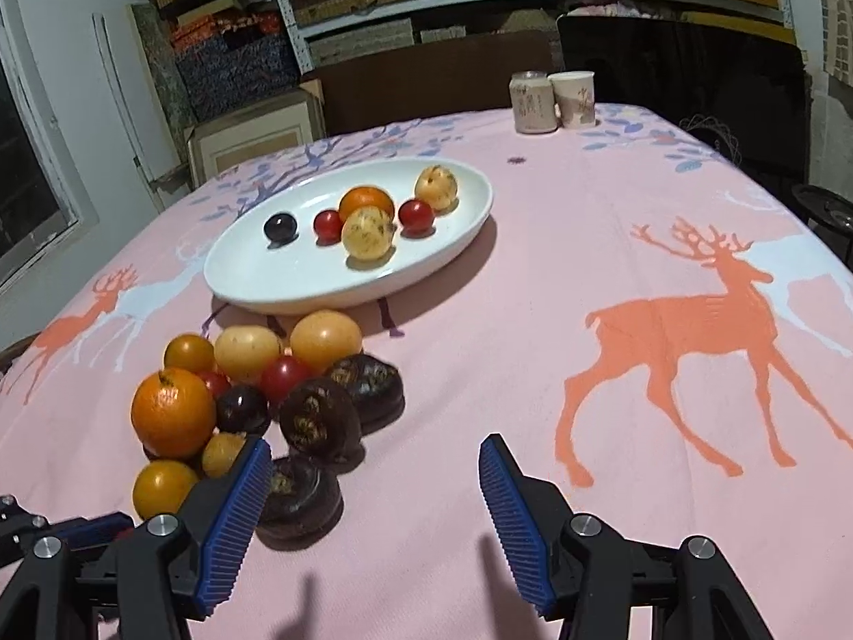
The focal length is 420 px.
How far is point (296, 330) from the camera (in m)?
0.249
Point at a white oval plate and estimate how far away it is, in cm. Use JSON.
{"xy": [296, 278], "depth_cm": 33.8}
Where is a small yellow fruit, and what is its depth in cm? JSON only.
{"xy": [436, 185], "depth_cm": 34.9}
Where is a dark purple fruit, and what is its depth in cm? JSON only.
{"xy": [243, 405], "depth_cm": 21.4}
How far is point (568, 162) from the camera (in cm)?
42.4
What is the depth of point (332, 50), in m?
1.299
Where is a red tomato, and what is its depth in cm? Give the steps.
Location: (284, 371)
Endpoints: (263, 393), (301, 361)
Span in the image = sqrt((301 - 263)^2 + (393 - 361)^2) = 50 px
Real span ≈ 2.8 cm
Depth = focal length * real span / span in the image = 420 * 2.8 / 50 = 23.5 cm
